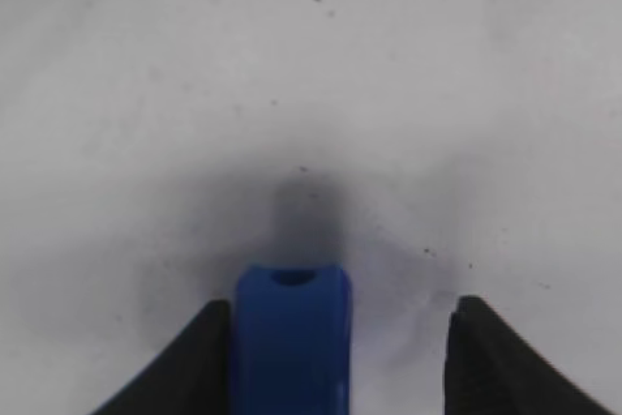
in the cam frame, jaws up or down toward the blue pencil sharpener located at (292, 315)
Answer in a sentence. It has to go up to point at the blue pencil sharpener.
